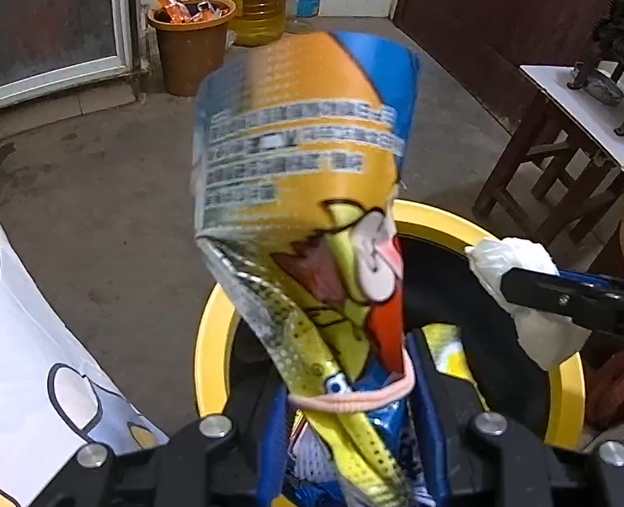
> the spot at (300, 311) vs the spot at (448, 321), which is further away
The farther one is the spot at (448, 321).
> Find the distance between the spot at (279, 249) and the spot at (585, 289).
About 15.1 centimetres, straight-line.
> What is the true 3D distance from the spot at (560, 350) to the spot at (87, 195)?
105.5 centimetres
